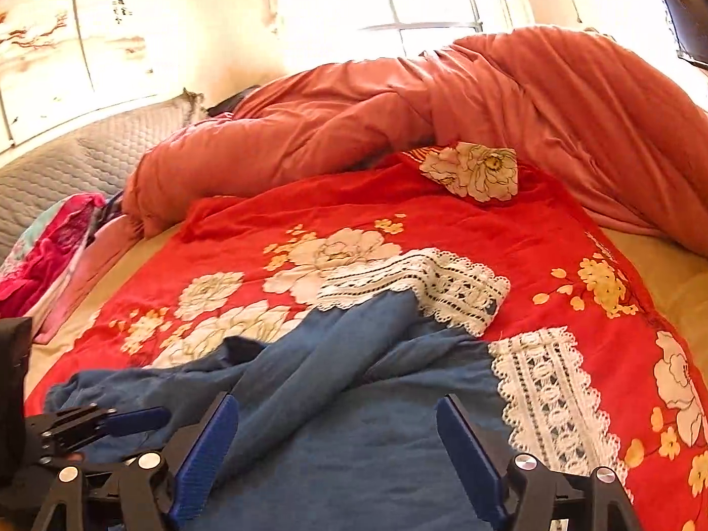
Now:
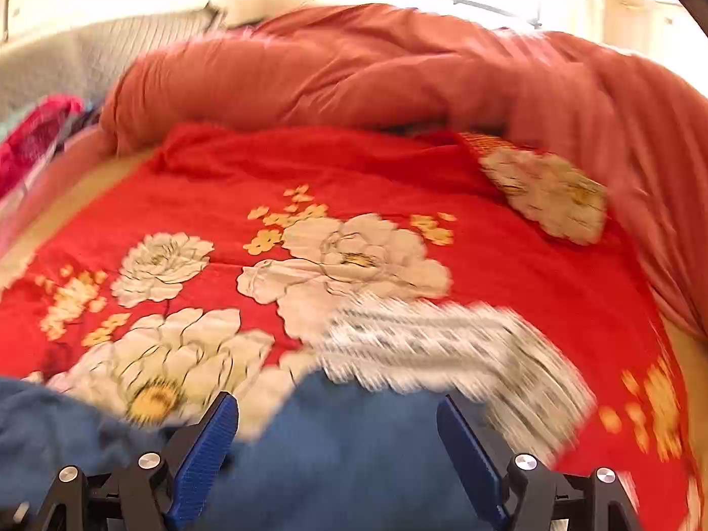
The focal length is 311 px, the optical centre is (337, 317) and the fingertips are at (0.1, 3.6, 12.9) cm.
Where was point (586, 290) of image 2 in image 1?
[512, 226]
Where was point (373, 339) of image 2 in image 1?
[346, 286]
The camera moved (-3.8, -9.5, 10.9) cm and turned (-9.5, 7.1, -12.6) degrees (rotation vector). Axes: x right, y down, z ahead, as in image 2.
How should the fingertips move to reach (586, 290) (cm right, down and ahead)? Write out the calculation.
Match in image 1: (512, 226)
Lens distortion: too large to triangulate
Depth by eye ~ 23.0 cm
Right of the camera ~ 24.2 cm
Down from the camera ~ -2.7 cm
Offset = (right, down, depth) - fingertips = (24.2, -2.7, 23.0) - (0.1, 3.6, 12.9) = (24.1, -6.3, 10.1) cm
Would closing now pinch that exact spot? no
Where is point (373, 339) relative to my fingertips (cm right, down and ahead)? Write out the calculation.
Match in image 1: (346, 286)
Lens distortion: small
Corrected for the turn = (346, 286) rotated by (9.5, -7.1, 12.6) degrees = (320, 231)
Disparity in y = 231 - 339 = -108 px
Pixels from centre = 231 - 317 = -86 px
Depth = (focal length * move down - pixels from centre * move ahead) / disparity = (311 * (-9.5) - (-86) * 10.9) / (-108) = (-2954.5 - (-937.4)) / (-108) = -2017.1 / (-108) = 18.7 cm
Right of the camera = (x - centre x) * depth / focal length = (373 - 337) * 18.7 / 311 = 2.2 cm
Down from the camera = (y - centre y) * depth / focal length = (339 - 317) * 18.7 / 311 = 1.3 cm
Offset = (right, down, depth) - fingertips = (2.2, 1.3, 18.7) - (0.1, 3.6, 12.9) = (2.1, -2.3, 5.8) cm
Would closing now pinch that exact spot? no
